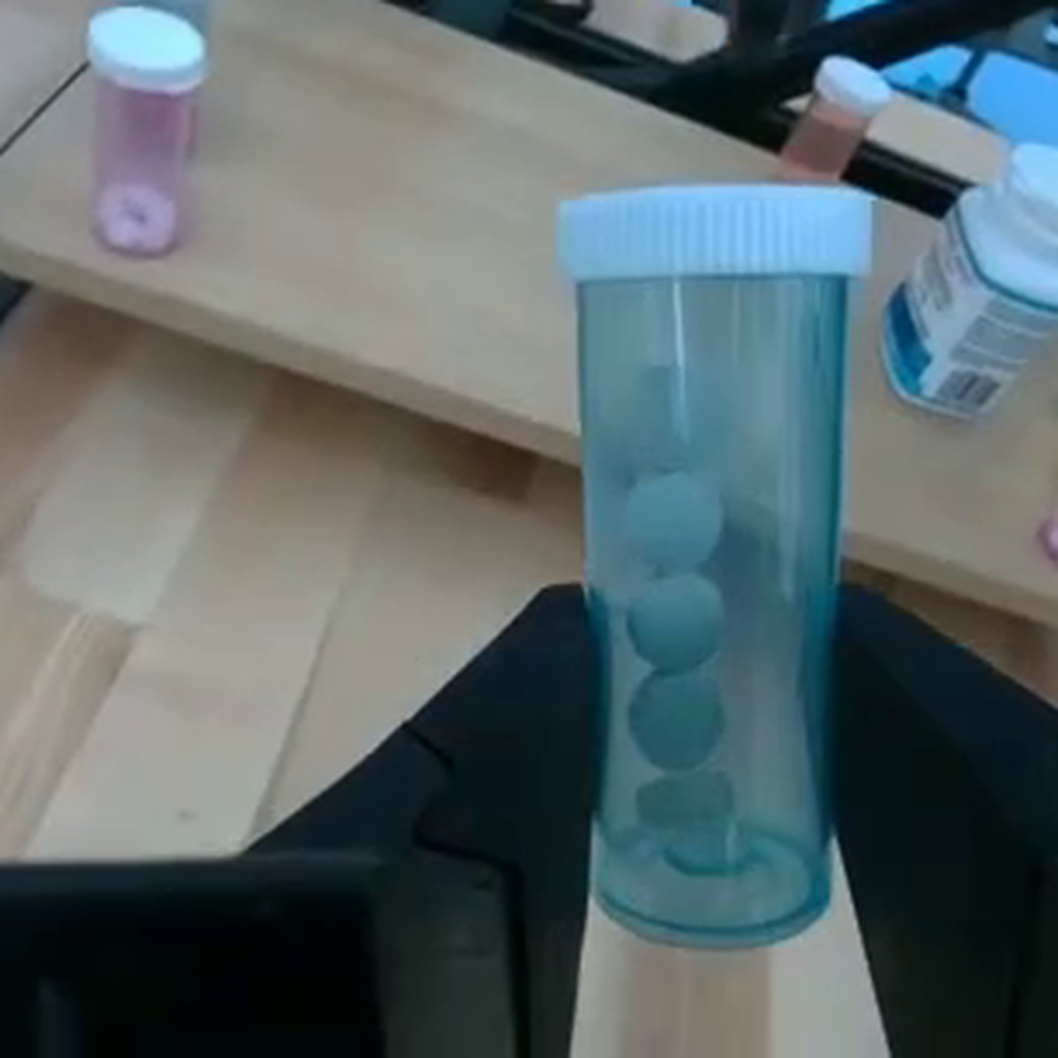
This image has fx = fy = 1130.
Length of the teal bottle (longest side)?
A) 0.120 m B) 0.085 m C) 0.061 m
C
What would you say the width of the teal bottle is? [meters]
0.021 m
